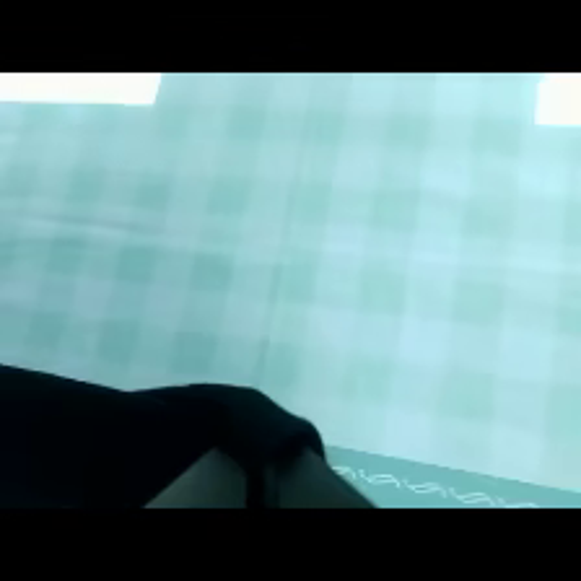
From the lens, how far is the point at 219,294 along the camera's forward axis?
0.562m

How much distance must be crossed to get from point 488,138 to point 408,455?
0.296 meters

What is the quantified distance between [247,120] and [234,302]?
19.4cm

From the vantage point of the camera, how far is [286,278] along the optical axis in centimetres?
55.2

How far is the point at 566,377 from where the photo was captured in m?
0.479

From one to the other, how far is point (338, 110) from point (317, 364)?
255 mm

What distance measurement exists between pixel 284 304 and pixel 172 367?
119mm

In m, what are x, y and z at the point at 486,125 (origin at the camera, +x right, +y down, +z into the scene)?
(0.215, -0.181, 0.548)

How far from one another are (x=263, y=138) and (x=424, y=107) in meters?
0.157

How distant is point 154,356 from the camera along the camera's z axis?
56.0 centimetres

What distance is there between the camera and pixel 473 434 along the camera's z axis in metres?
0.482

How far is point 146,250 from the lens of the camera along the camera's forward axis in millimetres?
589

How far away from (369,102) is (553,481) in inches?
14.85

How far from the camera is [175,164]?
1.998ft

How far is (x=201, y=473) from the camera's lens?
15.1 centimetres

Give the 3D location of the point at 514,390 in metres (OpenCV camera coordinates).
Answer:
(0.214, 0.055, 0.485)

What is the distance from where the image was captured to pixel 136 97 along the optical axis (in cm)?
63.9

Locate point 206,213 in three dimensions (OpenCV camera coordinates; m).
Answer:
(-0.045, -0.107, 0.586)
